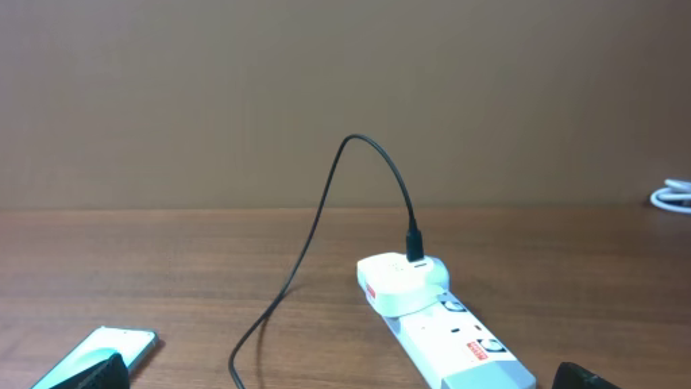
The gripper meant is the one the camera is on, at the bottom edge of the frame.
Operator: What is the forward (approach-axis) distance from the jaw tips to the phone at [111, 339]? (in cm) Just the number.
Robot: 24.2
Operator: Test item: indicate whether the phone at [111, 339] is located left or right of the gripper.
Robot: left
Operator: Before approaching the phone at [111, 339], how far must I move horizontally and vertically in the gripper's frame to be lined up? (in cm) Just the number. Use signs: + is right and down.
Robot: (-20.9, 19.1)
